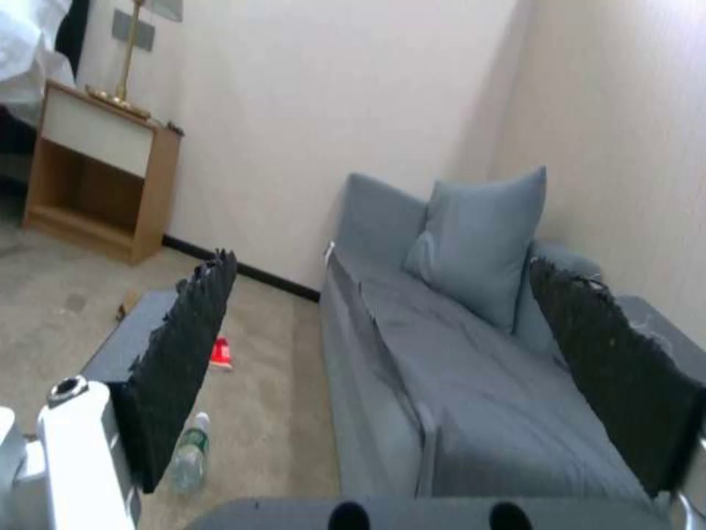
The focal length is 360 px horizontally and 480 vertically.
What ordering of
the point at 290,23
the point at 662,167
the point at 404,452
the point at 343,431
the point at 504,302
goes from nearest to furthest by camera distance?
the point at 404,452 < the point at 343,431 < the point at 662,167 < the point at 504,302 < the point at 290,23

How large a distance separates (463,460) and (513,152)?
1664 mm

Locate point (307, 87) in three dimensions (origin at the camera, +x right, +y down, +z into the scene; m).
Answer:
(-0.238, -0.686, 1.848)

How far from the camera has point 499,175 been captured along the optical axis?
1948 mm

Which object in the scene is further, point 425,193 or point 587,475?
point 425,193

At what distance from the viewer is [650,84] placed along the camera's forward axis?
114.5 centimetres

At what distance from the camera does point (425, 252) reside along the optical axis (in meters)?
1.691

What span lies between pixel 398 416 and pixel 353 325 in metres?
0.373

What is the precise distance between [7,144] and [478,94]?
2.121 m

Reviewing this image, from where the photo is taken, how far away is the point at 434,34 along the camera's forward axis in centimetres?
190.8

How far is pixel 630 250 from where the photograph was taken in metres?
1.101

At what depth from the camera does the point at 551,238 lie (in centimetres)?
145.5

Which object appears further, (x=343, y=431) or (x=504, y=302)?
(x=504, y=302)

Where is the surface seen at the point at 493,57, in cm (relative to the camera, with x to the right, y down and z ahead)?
(77.3, -86.2, 197.1)

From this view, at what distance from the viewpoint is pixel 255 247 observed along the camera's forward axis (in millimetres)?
1902

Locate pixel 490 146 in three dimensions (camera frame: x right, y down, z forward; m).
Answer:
(0.774, -0.503, 2.030)

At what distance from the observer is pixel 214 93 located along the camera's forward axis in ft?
5.861

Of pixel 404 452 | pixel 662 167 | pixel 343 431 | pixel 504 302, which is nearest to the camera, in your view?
pixel 404 452

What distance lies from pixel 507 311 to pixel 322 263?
992 millimetres

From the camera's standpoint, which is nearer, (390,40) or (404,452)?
(404,452)

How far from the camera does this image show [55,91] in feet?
4.327

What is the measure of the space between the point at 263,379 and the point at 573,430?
32.61 inches

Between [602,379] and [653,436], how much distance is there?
15mm
